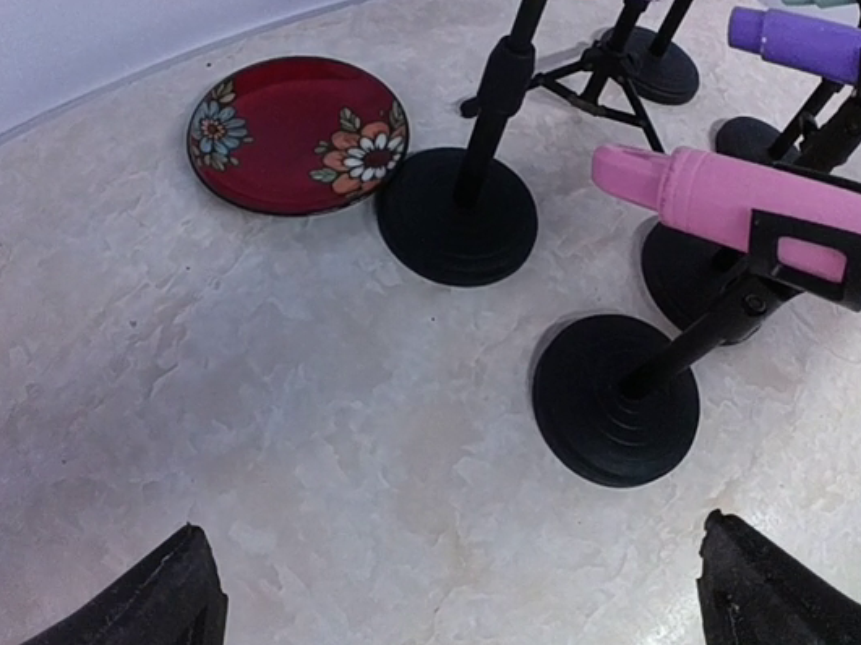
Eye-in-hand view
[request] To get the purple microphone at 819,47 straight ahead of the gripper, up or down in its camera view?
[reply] up
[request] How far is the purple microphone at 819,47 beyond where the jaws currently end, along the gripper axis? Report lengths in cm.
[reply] approximately 20.1 cm
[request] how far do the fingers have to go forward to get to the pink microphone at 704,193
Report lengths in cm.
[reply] approximately 11.7 cm
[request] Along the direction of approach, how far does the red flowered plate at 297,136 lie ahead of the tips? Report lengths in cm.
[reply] approximately 33.9 cm
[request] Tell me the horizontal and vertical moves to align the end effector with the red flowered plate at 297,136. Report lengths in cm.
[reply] left: 11.1 cm and up: 0.4 cm
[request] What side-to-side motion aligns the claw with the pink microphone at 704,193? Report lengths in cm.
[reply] right: 8.8 cm
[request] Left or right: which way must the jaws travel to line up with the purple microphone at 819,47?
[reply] right
